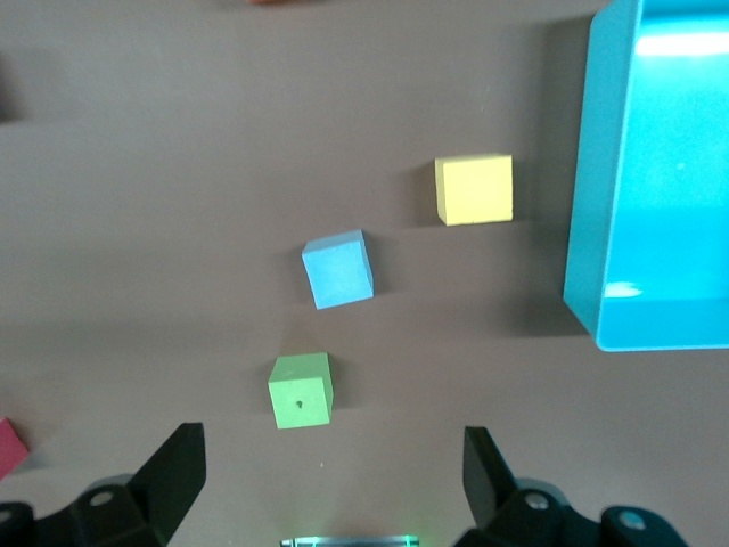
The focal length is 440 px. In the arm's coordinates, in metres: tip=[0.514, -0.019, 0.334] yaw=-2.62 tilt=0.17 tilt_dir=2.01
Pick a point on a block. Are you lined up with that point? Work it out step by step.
Block: pixel (335, 259)
Where the gripper would land: (357, 254)
Gap right in the image ≈ -0.022 m
Gap up in the image ≈ -0.004 m
Image right, in the arm's axes = (cos(yaw), sin(yaw)) = (cos(-2.62), sin(-2.62)) = (-0.867, -0.498)
Image up, in the arm's axes = (-sin(yaw), cos(yaw)) = (0.498, -0.867)
Move = gap right × image right + gap up × image up = -0.022 × (-0.867, -0.498) + (-0.004) × (0.498, -0.867) = (0.017, 0.014) m
Target = tip + move = (0.514, -0.019) + (0.017, 0.014) = (0.531, -0.005) m
Length of the move = √(0.017² + 0.014²) = 0.022 m
Lined up (within 0.02 m)? 0.022 ≥ 0.02, so no
